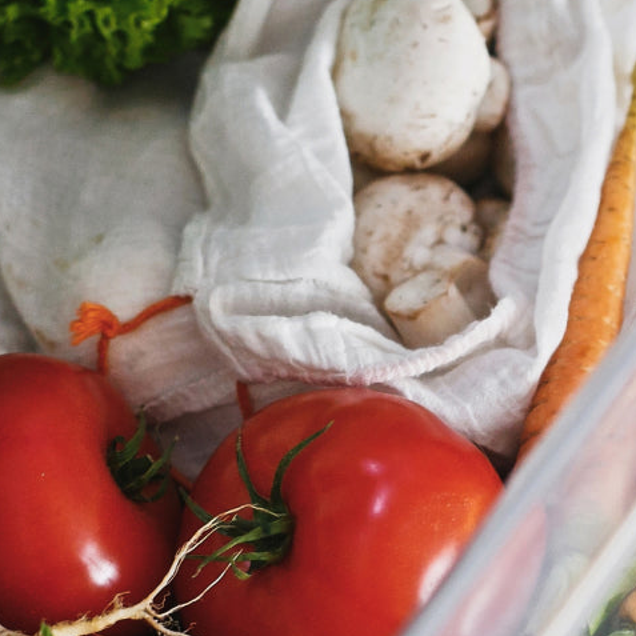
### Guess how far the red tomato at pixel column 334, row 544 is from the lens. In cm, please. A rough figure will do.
45 centimetres

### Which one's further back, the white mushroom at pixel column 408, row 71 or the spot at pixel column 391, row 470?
The white mushroom at pixel column 408, row 71

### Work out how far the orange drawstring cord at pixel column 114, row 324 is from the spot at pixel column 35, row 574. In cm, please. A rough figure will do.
8 centimetres

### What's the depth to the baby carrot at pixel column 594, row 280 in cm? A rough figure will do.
54 centimetres

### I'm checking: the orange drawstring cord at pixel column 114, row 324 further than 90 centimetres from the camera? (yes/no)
No

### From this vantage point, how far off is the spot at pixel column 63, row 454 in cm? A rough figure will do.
47 centimetres

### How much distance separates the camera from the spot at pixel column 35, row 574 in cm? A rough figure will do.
46 centimetres

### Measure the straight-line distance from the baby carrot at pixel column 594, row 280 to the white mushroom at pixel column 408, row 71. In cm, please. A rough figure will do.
7 centimetres

